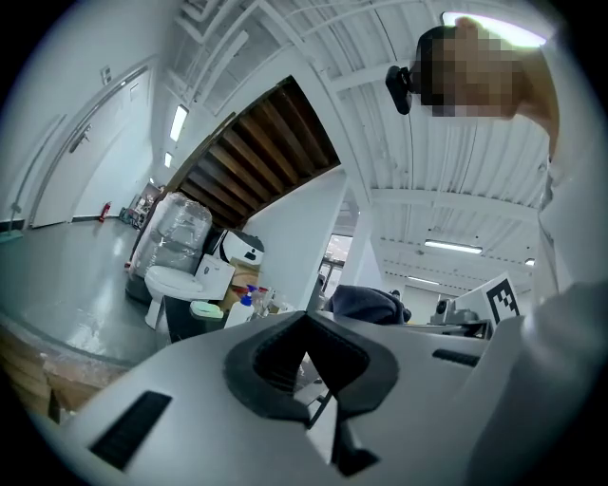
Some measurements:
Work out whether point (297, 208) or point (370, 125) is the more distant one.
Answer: point (297, 208)
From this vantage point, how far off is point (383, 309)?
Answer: around 11 centimetres
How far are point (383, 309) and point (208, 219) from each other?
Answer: around 164 centimetres
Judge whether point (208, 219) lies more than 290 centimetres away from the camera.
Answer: no
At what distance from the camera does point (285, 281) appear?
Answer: around 160 centimetres
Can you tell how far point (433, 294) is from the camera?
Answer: around 354 centimetres
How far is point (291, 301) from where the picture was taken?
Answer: around 146 centimetres
